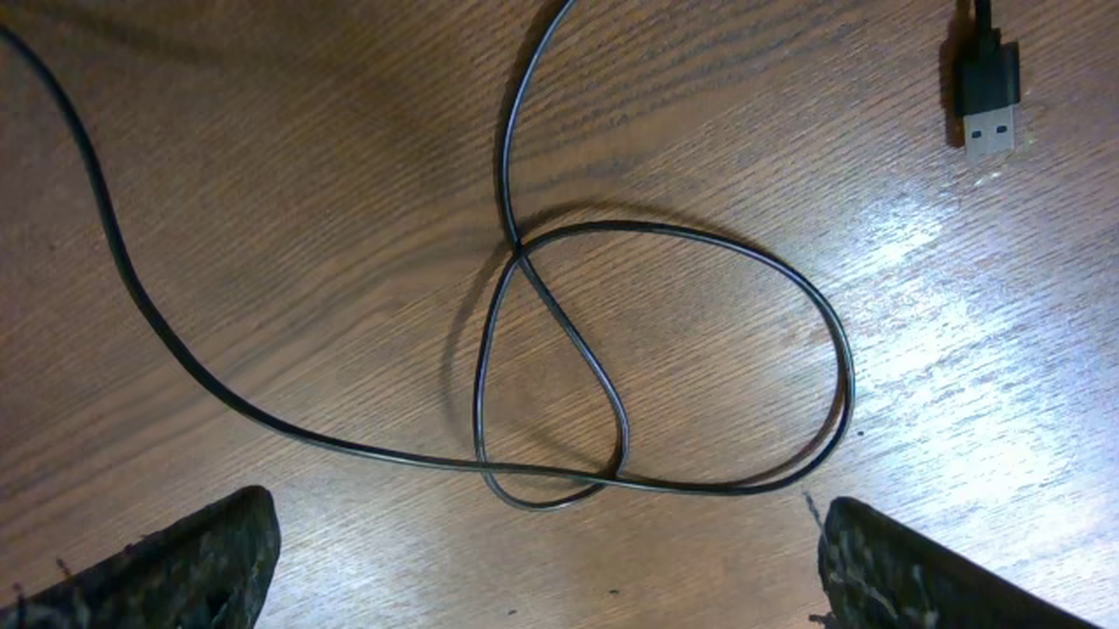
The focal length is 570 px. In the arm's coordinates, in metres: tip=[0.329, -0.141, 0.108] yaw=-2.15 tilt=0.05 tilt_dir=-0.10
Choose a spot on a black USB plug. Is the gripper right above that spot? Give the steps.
Black USB plug: pixel (988, 88)
Going straight down, the gripper lands at: (564, 287)
Offset right in the image ≈ 0.128 m
Offset up in the image ≈ 0.068 m
Image right, in the arm's axes = (cos(yaw), sin(yaw)) = (cos(-2.15), sin(-2.15)) = (-0.547, -0.837)
Image up, in the arm's axes = (-sin(yaw), cos(yaw)) = (0.837, -0.547)
Move = offset right * image right + offset up * image up = 0.128 * (-0.547, -0.837) + 0.068 * (0.837, -0.547) = (-0.013, -0.144) m
New position = tip + move = (0.329, -0.141) + (-0.013, -0.144) = (0.316, -0.285) m
Distance to move = sqrt((-0.013)^2 + (-0.144)^2) = 0.145 m
Lined up (within 0.02 m)? 0.145 >= 0.02, so no
